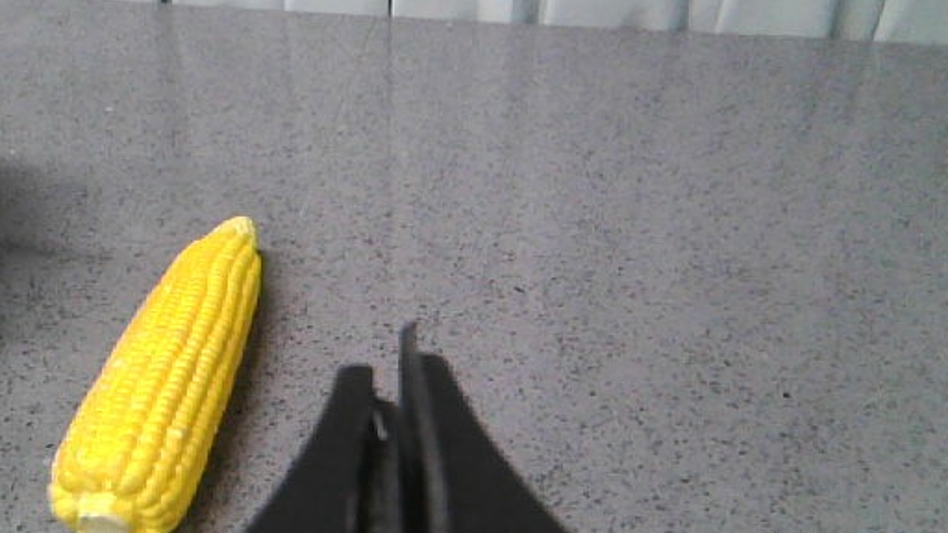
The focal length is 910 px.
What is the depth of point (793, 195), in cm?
53.9
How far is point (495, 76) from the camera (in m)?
0.68
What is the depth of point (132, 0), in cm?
80.0
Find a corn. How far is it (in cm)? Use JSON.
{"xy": [130, 461], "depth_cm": 31.0}
